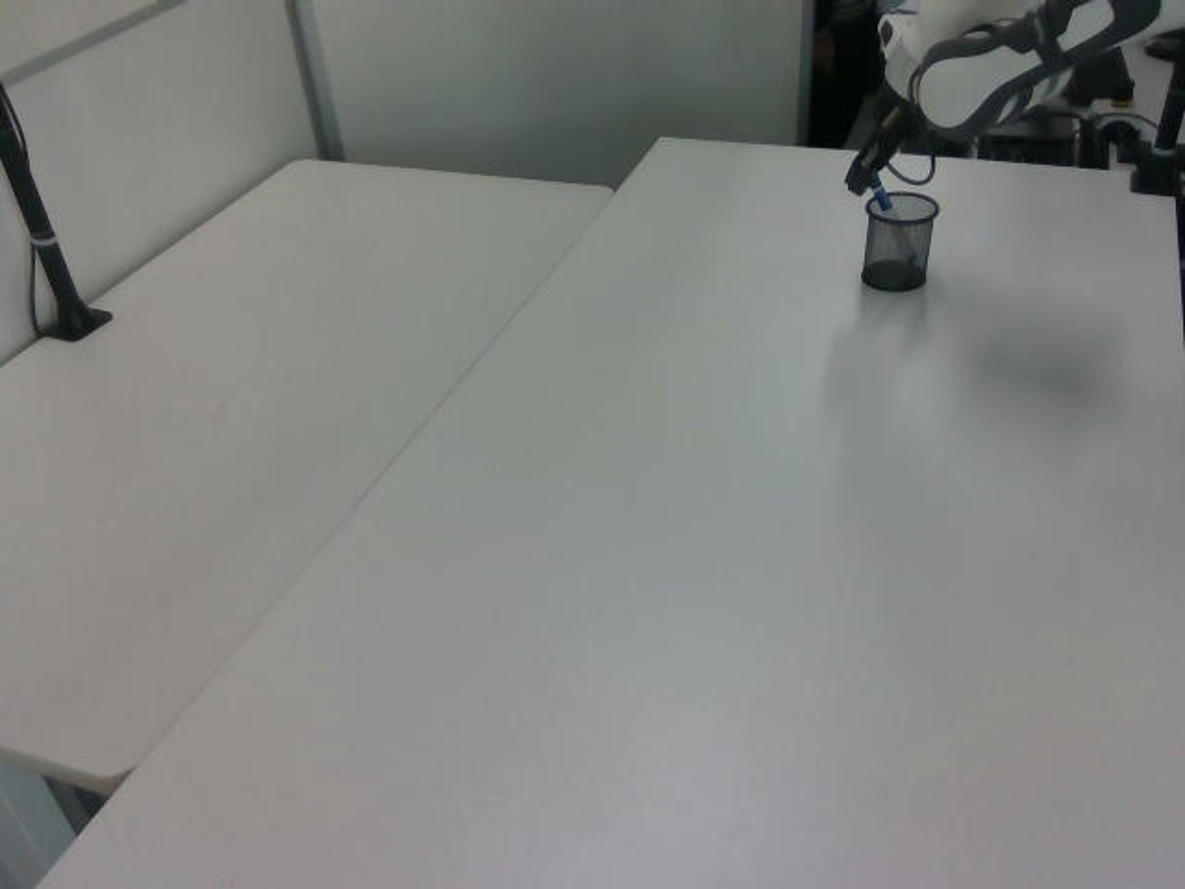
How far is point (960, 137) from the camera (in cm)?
114.9
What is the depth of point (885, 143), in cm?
132.9
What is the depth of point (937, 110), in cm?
113.1
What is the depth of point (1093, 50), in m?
1.013
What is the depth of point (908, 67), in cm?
124.2
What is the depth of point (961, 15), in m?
1.167
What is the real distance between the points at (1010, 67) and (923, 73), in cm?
9.7
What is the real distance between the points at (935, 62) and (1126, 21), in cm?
18.6
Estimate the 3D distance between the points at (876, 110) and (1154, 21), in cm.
37.1
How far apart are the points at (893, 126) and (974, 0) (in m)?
0.183
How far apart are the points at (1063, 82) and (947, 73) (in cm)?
15.0
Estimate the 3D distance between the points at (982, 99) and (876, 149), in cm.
24.3
